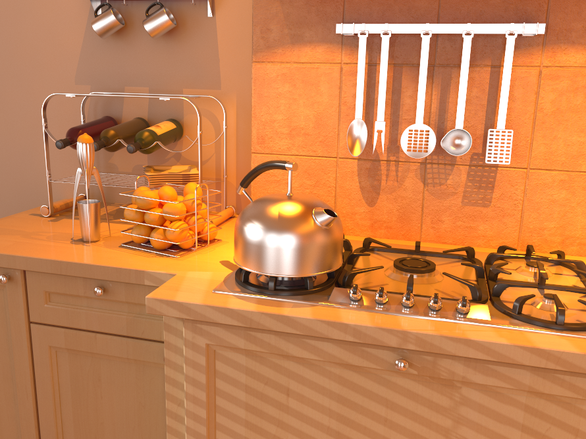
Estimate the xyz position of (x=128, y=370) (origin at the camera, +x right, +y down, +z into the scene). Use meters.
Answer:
(-0.41, 0.38, 1.45)

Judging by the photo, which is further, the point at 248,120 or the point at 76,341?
the point at 248,120

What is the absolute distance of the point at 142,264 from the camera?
137 centimetres

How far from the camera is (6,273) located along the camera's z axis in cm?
147

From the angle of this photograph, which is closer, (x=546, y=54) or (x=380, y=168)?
(x=546, y=54)

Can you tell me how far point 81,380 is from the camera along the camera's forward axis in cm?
150

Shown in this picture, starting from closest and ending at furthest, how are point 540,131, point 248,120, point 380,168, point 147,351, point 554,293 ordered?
point 554,293, point 147,351, point 540,131, point 380,168, point 248,120

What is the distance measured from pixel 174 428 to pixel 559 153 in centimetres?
115

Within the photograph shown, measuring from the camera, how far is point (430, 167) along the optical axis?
1.59m

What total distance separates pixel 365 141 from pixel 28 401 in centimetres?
114

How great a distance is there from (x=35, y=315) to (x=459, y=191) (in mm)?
1156

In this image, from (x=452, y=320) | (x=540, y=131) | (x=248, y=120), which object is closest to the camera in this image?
(x=452, y=320)

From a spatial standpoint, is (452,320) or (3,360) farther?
(3,360)

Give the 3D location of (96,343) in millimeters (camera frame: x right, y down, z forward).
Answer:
(-491, 309, 1445)

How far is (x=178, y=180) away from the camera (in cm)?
169

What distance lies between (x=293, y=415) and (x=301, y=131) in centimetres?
80

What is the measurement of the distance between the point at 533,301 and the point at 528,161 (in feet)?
1.58

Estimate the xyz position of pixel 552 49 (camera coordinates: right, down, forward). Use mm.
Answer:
(638, -419, 1454)

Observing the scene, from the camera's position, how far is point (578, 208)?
59.8 inches

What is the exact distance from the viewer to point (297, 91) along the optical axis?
1633mm

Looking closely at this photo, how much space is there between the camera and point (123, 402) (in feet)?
4.85

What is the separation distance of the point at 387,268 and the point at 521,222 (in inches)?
17.8

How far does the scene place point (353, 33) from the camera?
1.52 m
